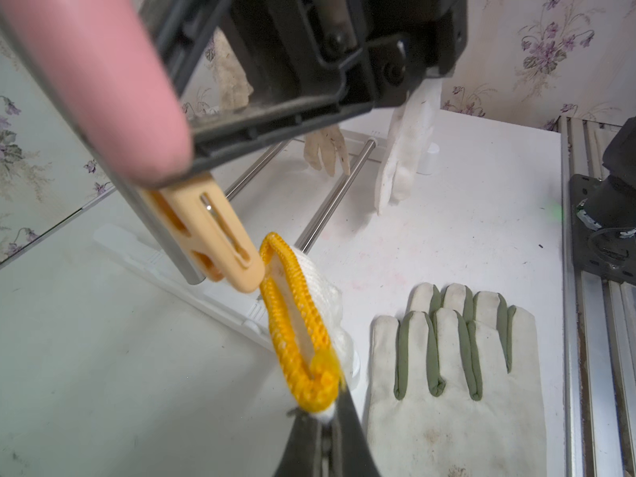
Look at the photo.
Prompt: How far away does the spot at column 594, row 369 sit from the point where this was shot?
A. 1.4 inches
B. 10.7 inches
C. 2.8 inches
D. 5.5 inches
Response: B

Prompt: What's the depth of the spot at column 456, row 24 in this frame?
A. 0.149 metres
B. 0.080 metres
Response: B

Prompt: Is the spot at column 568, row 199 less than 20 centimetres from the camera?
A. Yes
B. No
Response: B

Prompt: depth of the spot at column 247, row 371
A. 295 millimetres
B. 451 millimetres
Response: A

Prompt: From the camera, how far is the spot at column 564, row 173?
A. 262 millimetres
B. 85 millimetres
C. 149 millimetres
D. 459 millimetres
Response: D

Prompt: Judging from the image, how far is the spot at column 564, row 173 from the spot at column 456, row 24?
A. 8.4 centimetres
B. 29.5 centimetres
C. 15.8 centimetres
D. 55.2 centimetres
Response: D

